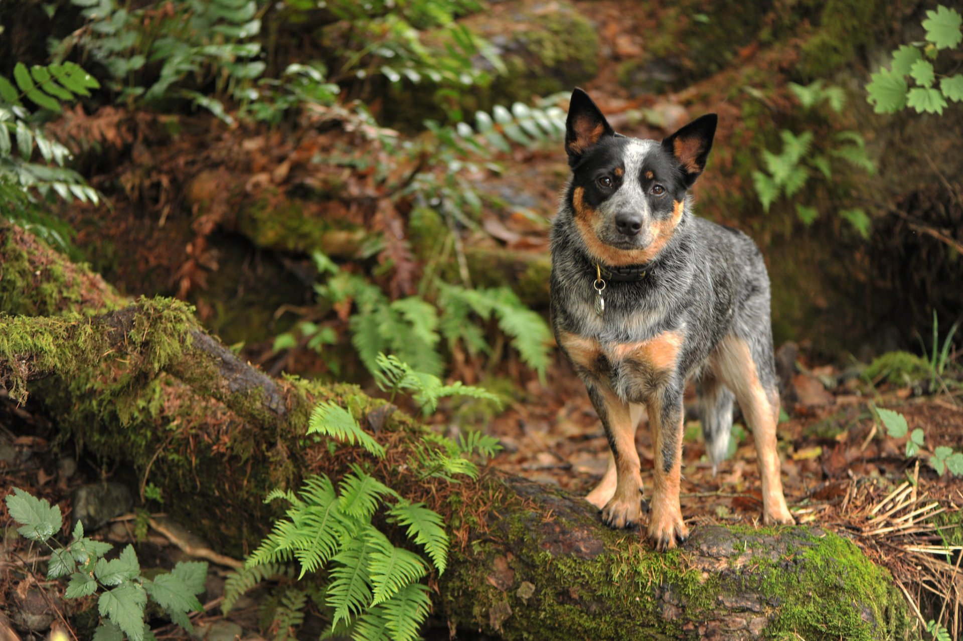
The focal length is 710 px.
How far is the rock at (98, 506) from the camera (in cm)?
402.3
